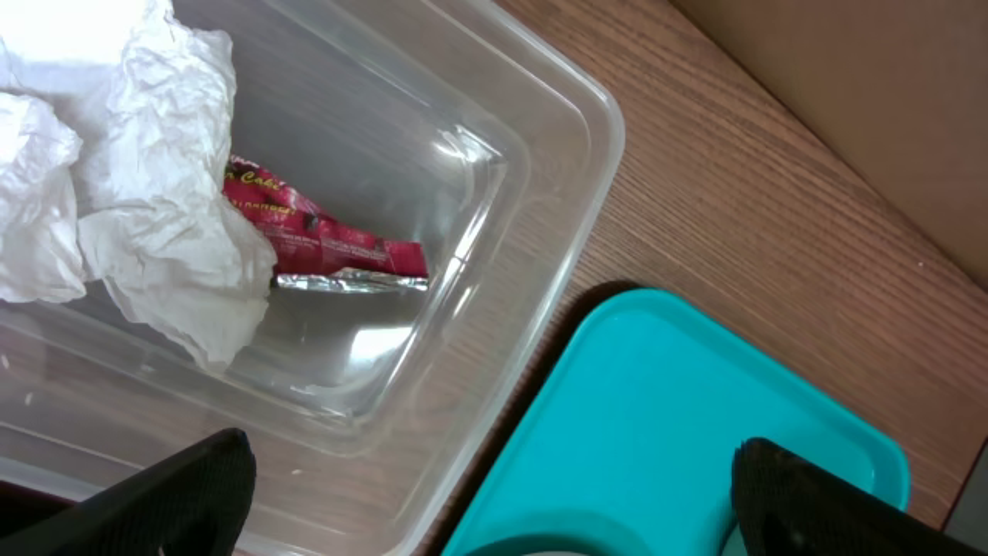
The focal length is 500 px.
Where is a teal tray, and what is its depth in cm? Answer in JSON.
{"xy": [609, 481], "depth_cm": 31.0}
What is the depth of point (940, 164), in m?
0.284
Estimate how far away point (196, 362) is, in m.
0.238
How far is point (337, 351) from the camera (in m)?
0.256
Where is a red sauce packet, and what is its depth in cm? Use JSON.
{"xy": [334, 260], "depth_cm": 21.8}
